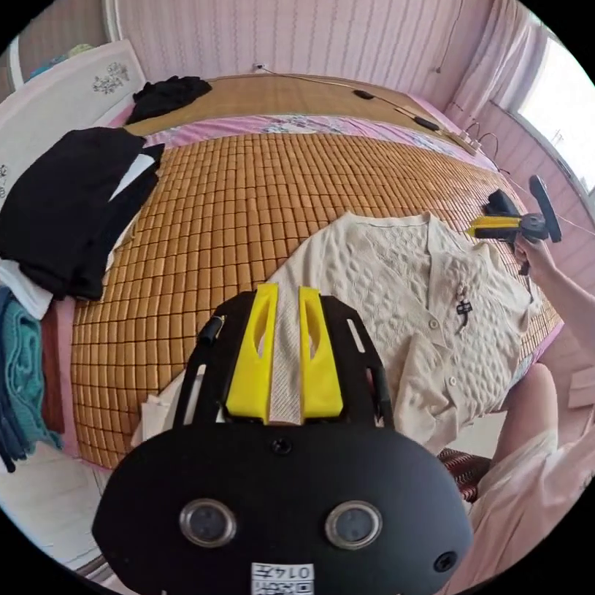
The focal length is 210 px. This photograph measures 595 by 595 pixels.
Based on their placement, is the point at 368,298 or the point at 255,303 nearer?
the point at 255,303

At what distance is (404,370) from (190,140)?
863mm

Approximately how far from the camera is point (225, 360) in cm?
7.5

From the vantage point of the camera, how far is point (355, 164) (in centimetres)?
50.3

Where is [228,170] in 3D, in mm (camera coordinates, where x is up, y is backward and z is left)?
(324, -446, 178)

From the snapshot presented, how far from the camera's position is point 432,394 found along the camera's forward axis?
0.969 ft

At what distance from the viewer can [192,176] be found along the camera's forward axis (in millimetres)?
437

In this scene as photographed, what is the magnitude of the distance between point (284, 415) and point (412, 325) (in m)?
0.263

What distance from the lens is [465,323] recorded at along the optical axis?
0.349 meters

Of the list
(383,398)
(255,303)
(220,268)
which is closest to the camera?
(383,398)

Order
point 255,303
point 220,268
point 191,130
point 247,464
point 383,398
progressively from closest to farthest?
point 247,464 → point 383,398 → point 255,303 → point 220,268 → point 191,130

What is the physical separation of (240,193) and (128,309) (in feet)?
1.124

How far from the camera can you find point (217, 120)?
1.846 ft

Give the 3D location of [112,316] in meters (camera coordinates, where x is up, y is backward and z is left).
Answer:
(-0.043, -0.297, 0.356)

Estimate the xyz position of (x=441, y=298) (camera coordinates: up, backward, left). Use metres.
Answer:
(-0.007, -0.362, -0.295)

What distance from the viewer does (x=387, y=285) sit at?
0.361 m

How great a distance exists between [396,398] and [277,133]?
777 millimetres

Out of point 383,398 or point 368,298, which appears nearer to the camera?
point 383,398

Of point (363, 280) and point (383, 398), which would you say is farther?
point (363, 280)

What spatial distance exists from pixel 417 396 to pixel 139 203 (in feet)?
2.197

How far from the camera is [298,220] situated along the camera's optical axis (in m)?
0.405

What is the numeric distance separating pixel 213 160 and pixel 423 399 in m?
0.737

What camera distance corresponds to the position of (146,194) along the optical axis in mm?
356
